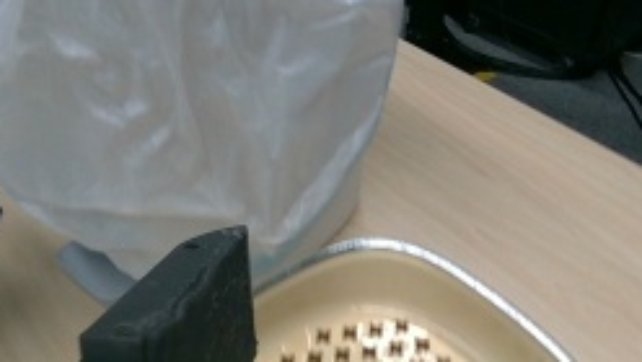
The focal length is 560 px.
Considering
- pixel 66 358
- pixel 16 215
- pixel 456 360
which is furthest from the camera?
pixel 16 215

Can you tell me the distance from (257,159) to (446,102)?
1.040ft

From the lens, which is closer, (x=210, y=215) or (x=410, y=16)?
(x=210, y=215)

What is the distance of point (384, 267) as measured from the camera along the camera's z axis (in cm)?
24.0

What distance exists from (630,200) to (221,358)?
443 millimetres

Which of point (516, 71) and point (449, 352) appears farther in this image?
point (516, 71)

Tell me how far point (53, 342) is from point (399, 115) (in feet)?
1.110

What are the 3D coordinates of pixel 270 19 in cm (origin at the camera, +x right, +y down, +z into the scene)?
(-2.1, -7.2, 26.2)

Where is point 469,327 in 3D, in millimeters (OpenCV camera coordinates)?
(61, 60, 224)

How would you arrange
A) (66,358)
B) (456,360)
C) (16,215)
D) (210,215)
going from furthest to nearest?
(16,215) → (66,358) → (210,215) → (456,360)

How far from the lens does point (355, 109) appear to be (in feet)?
1.050

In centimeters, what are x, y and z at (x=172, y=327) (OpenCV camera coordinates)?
(-1.7, 1.7, 6.9)

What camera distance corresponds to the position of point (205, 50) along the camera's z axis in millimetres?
250

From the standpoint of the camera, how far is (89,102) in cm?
25.5

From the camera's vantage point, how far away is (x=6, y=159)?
0.897ft

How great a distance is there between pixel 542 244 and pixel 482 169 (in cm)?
9.5

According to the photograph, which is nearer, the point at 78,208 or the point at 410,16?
the point at 78,208

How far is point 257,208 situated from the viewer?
31.0 cm

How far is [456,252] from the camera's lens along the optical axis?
15.89 inches

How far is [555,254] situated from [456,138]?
0.156 m

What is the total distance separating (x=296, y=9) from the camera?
0.861 ft

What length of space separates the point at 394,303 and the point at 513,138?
1.040 ft

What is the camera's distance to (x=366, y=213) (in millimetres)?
442
